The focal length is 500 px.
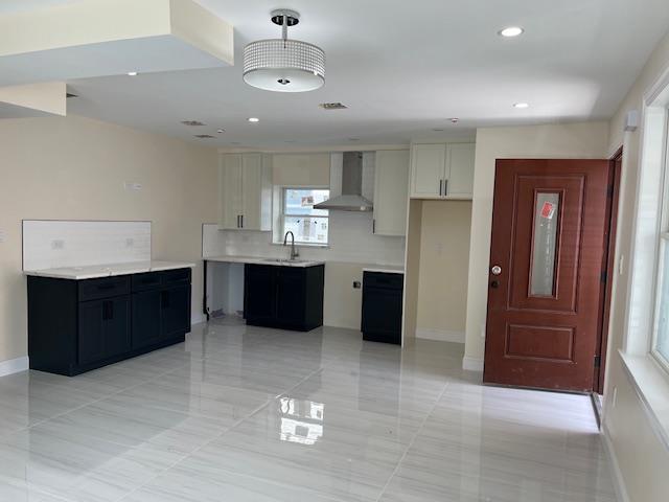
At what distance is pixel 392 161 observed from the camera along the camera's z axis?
6.09 meters

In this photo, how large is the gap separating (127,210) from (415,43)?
4.02 metres

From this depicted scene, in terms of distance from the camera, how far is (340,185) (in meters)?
6.59

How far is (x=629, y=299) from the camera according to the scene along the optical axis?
9.46 ft

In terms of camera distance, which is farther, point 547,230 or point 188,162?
point 188,162

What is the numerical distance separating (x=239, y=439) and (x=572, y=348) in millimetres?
2925

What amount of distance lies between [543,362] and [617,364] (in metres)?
1.29

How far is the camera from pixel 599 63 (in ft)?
9.50

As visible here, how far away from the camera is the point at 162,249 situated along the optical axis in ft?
19.9

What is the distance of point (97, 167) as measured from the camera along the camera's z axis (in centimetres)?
516

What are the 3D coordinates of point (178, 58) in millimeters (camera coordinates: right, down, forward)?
(-742, -916, 2369)

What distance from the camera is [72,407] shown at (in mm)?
3713

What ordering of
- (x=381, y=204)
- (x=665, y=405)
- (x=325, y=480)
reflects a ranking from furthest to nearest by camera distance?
(x=381, y=204) > (x=325, y=480) > (x=665, y=405)

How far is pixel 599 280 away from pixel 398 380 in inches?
77.0

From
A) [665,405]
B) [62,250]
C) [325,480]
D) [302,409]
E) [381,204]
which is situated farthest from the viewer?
[381,204]

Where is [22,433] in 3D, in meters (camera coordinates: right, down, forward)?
(-2.03, 1.19, 3.25)

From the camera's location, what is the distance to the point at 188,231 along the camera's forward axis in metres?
6.54

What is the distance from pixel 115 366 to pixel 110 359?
0.09 metres

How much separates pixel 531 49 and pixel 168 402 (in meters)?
3.48

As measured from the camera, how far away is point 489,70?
3104 mm

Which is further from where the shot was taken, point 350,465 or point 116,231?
point 116,231

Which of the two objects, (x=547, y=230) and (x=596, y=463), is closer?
(x=596, y=463)

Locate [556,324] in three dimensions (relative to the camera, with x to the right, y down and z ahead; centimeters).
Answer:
(195, 65, 437)
